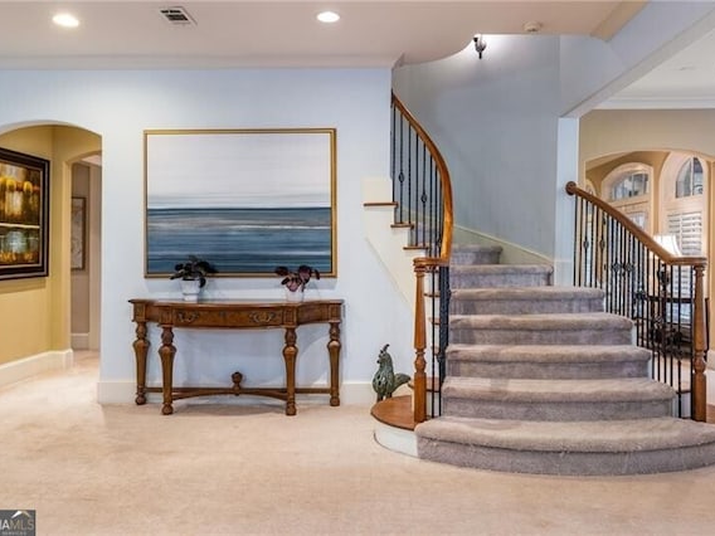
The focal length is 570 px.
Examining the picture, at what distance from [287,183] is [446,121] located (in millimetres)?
2155

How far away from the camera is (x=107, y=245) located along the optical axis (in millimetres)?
4654

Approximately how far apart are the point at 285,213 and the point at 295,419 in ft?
5.28

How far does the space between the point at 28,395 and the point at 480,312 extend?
12.4 feet

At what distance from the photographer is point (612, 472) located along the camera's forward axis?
308 centimetres

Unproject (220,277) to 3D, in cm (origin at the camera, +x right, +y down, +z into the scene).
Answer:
(-110, 8, 464)

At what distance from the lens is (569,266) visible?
16.2 ft

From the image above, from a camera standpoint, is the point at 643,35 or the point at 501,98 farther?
the point at 501,98

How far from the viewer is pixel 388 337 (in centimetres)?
463

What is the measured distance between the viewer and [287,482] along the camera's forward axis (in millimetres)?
2984

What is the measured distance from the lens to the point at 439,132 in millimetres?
5965

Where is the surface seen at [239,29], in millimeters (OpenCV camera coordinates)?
(-818, -1658, 3990)

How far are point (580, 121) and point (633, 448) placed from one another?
13.9 ft

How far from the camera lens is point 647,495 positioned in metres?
2.83

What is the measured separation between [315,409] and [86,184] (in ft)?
15.1

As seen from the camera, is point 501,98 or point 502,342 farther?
point 501,98

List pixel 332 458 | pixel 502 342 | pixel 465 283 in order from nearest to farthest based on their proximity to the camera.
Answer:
pixel 332 458 < pixel 502 342 < pixel 465 283

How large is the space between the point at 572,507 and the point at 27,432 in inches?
134

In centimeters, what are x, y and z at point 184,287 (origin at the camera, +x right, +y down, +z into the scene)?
(-132, 15, 440)

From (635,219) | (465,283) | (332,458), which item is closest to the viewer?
(332,458)

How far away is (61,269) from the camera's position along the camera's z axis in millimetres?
5916

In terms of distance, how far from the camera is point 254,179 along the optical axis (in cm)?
461

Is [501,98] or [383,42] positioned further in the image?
[501,98]
